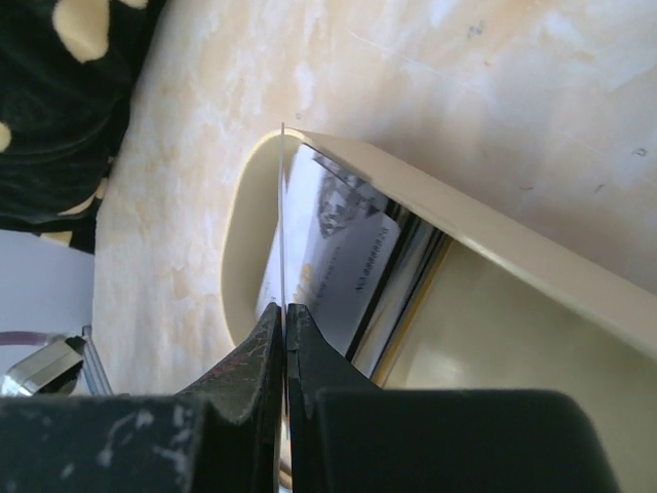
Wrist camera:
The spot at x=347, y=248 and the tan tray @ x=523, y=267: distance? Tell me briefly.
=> It comes to 2.7 inches.
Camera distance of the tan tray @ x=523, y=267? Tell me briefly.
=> Roughly 3.7 inches from the viewpoint.
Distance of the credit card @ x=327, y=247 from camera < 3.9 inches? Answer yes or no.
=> No
